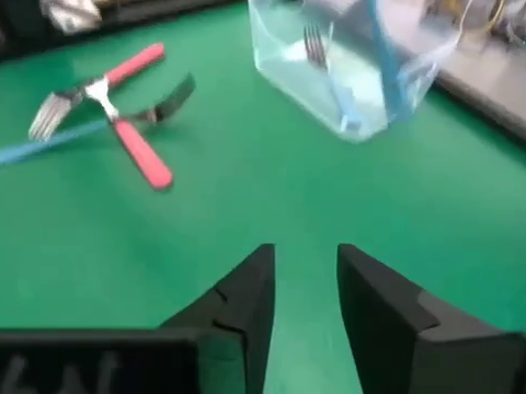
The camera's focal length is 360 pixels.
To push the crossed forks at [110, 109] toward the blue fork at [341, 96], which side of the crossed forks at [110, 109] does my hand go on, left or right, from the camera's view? left
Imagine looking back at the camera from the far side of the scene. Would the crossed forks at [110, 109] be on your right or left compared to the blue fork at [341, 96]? right
